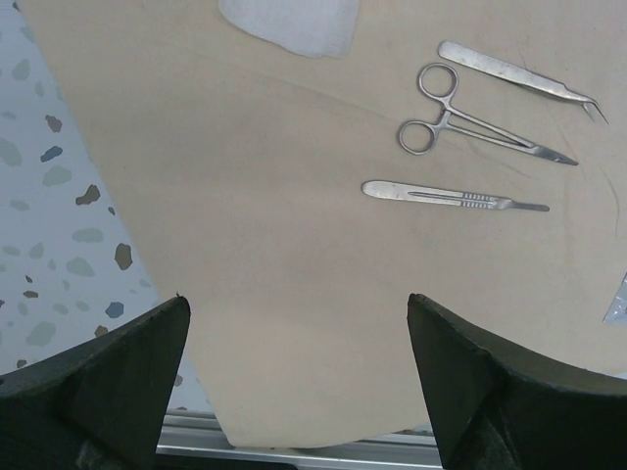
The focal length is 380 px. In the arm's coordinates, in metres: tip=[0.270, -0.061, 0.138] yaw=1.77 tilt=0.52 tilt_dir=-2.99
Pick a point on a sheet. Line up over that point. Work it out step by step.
Sheet: at (236, 146)
Where the gripper would land: (301, 216)
Gap right in the picture ~ -0.041 m
Gap up in the picture ~ 0.048 m
Picture right, in the arm's axes = (cos(yaw), sin(yaw)) = (cos(1.77), sin(1.77)) = (-0.198, 0.980)
Picture up, in the arm's axes = (-sin(yaw), cos(yaw)) = (-0.980, -0.198)
Move = gap right * picture right + gap up * picture up = -0.041 * (-0.198, 0.980) + 0.048 * (-0.980, -0.198) = (-0.039, -0.050) m
New position = tip + move = (0.270, -0.061) + (-0.039, -0.050) = (0.231, -0.111) m
Length of the move = sqrt((-0.039)**2 + (-0.050)**2) = 0.063 m
Lined up to begin with (within 0.02 m)? 0.063 >= 0.02, so no
